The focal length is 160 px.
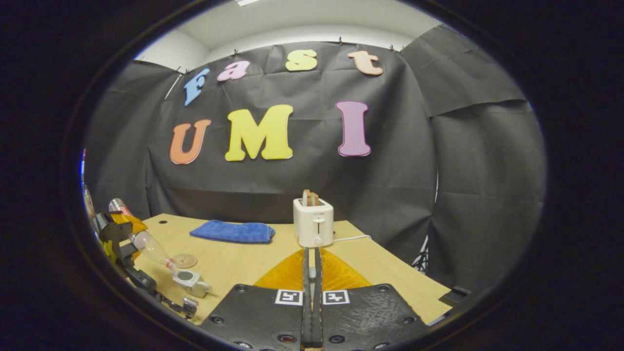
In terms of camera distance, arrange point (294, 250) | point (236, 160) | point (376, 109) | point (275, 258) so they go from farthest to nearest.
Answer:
1. point (236, 160)
2. point (376, 109)
3. point (294, 250)
4. point (275, 258)

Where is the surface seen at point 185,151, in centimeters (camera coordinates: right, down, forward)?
(-71.4, -25.1, 70.4)

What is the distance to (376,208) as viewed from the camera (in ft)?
2.430

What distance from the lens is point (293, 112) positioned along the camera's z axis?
70.1 centimetres

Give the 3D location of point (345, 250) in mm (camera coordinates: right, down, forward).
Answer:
(125, 231, 494)

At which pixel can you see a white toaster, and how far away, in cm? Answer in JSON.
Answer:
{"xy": [313, 222], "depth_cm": 50.7}

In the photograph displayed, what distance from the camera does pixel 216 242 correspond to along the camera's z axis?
53.0 centimetres

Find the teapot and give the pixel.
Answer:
(192,282)

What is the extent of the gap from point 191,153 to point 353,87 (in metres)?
0.966

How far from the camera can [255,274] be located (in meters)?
0.354

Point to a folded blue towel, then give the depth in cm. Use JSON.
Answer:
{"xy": [231, 231], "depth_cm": 61.1}

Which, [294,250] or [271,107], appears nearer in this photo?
[294,250]

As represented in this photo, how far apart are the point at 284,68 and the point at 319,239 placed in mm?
1014

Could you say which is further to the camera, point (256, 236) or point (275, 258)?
point (256, 236)

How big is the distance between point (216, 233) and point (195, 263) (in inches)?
9.25

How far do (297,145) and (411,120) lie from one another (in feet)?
1.887

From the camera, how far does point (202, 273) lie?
1.008 ft

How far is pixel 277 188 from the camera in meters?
0.742

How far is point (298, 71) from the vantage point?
2.200ft

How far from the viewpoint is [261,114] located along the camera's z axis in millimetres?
708
